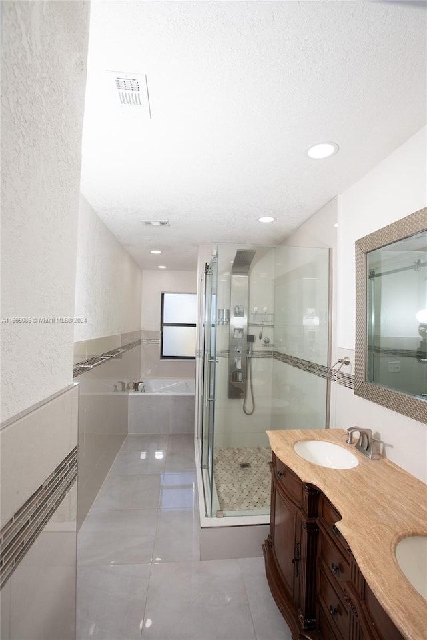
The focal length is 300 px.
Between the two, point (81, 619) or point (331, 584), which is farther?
point (81, 619)

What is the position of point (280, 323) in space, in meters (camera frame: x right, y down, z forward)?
(0.61, 0.03, 2.76)

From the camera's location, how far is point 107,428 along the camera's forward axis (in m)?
3.09

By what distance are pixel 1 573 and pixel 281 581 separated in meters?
1.60

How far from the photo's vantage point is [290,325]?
268 cm

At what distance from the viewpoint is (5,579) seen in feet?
1.71

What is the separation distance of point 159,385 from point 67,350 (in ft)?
14.3

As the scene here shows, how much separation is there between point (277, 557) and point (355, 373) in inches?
44.9

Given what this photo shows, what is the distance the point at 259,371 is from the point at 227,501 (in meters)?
1.12

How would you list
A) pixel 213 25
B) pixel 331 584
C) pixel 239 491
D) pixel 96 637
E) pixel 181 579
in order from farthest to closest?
pixel 239 491 → pixel 181 579 → pixel 96 637 → pixel 331 584 → pixel 213 25

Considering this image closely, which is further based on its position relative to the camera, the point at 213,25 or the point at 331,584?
the point at 331,584

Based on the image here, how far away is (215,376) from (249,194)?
4.95ft

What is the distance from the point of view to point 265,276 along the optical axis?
9.00 ft

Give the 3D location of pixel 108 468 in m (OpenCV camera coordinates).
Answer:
(-1.08, 1.53, 3.10)

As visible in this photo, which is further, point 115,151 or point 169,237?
point 169,237

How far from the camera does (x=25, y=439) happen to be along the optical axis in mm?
587

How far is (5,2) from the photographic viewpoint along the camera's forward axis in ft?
1.62

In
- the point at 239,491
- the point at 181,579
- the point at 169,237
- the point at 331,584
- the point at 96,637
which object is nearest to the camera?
the point at 331,584

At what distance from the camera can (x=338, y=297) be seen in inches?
84.7

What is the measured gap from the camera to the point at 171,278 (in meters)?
5.37

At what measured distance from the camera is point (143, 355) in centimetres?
527

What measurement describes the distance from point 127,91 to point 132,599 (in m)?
2.51

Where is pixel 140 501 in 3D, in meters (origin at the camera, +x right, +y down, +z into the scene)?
(-0.62, 1.55, 2.58)
